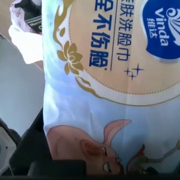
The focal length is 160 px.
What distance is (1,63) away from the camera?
5.306ft

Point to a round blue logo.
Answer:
(168, 25)

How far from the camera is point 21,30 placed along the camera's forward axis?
16.57 inches

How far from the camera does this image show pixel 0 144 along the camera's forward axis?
0.475 m

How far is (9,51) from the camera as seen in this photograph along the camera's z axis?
1627 mm

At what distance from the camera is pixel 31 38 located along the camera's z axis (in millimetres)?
393

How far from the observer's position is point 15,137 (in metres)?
0.486
